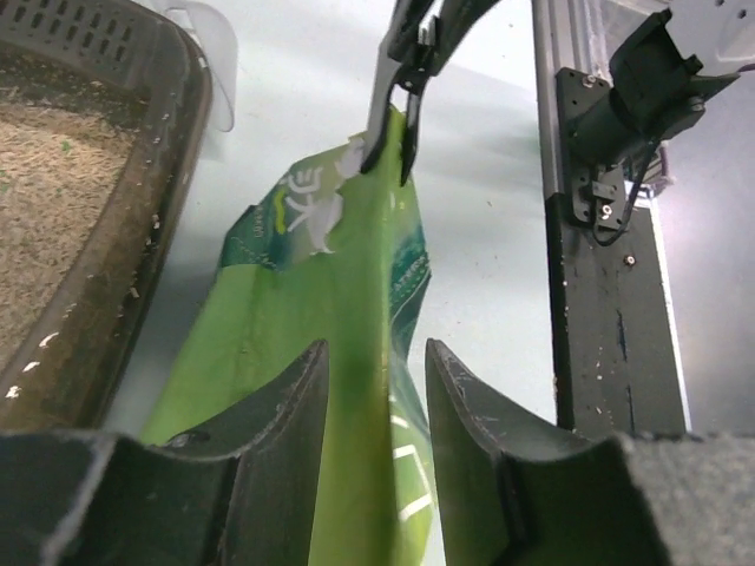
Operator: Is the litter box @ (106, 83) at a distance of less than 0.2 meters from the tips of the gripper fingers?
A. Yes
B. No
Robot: B.
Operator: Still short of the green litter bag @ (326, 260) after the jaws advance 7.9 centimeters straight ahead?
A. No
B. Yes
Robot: A.
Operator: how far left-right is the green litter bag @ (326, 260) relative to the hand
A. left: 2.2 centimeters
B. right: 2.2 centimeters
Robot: A.
